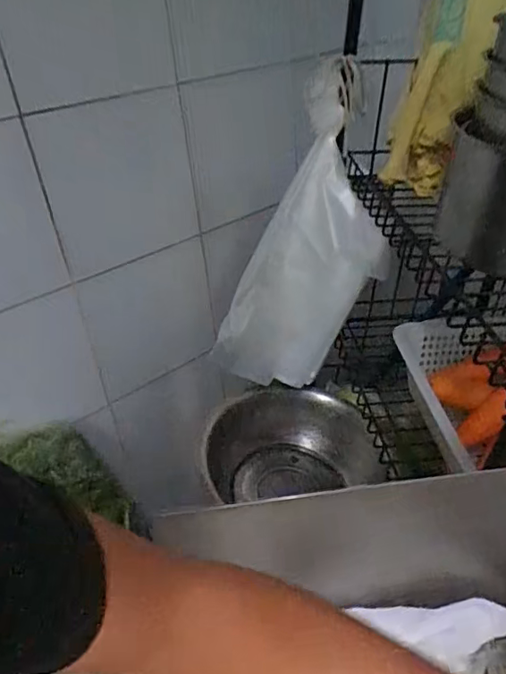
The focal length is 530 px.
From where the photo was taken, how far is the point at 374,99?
695mm

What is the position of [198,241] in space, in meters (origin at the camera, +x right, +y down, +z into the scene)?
(-0.114, -0.198, 1.107)

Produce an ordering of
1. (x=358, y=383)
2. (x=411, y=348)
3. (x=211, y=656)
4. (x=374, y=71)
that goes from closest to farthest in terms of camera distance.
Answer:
(x=211, y=656), (x=374, y=71), (x=411, y=348), (x=358, y=383)

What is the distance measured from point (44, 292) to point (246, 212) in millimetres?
427

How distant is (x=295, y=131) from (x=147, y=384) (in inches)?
26.65

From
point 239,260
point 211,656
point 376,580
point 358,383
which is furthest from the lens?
point 239,260

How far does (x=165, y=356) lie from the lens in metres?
1.166

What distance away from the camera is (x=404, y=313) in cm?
92.2

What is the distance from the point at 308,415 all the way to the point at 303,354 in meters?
0.119

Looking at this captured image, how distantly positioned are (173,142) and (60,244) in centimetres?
34.7

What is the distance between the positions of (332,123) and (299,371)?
1.183 ft

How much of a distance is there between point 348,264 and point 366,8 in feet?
0.988

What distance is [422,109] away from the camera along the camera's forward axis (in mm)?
633

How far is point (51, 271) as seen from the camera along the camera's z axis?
3.312 feet

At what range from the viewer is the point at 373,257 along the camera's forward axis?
71.3cm

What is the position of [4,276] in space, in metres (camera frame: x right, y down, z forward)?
(-0.484, -0.118, 1.038)

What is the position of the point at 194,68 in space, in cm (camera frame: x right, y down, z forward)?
(-4.7, -21.6, 42.7)

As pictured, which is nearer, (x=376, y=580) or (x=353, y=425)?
(x=376, y=580)

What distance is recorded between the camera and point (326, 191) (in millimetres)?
715

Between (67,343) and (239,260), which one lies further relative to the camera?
(239,260)

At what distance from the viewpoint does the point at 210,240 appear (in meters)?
1.146

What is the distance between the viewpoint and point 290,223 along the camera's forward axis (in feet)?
2.416

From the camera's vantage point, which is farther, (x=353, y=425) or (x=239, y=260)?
(x=239, y=260)
